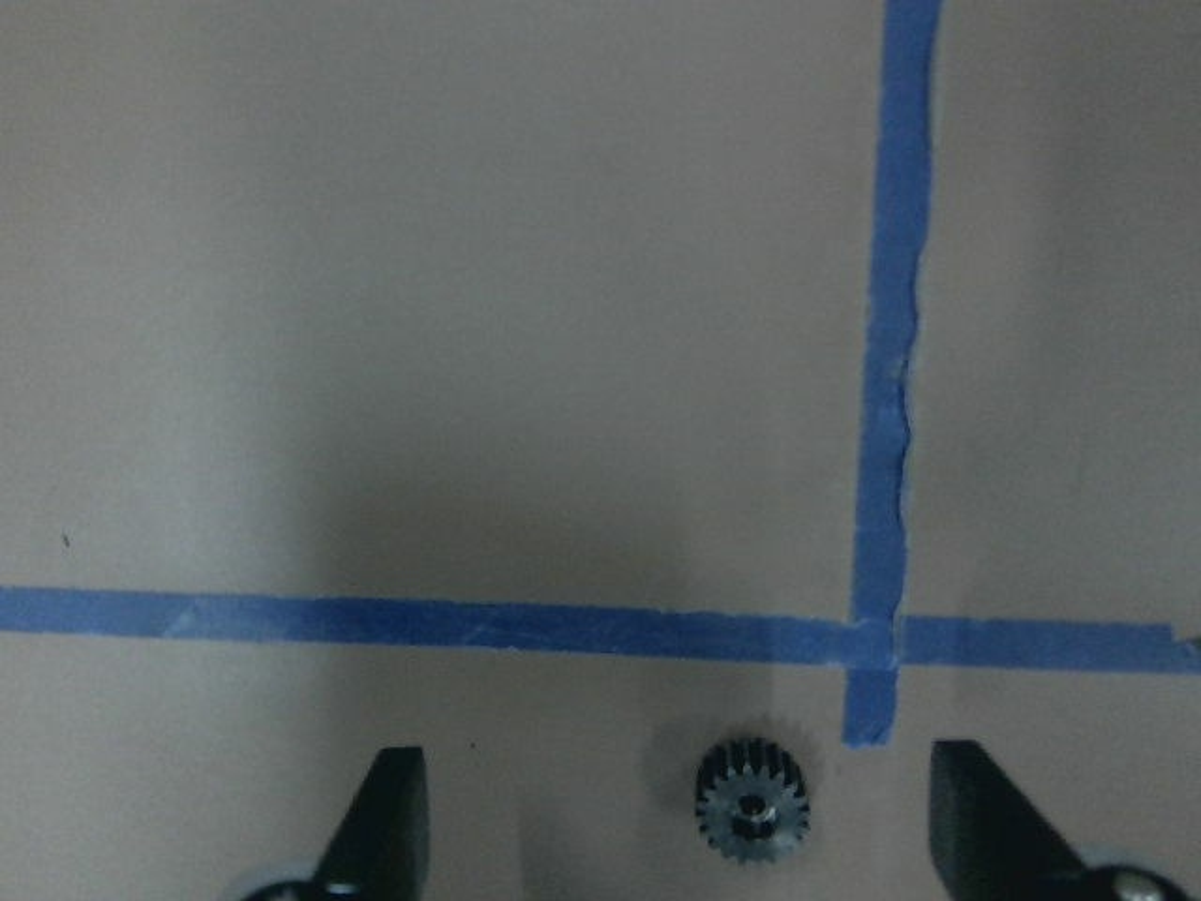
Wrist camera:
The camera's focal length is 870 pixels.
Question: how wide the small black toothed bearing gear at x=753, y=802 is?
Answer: 0.021 meters

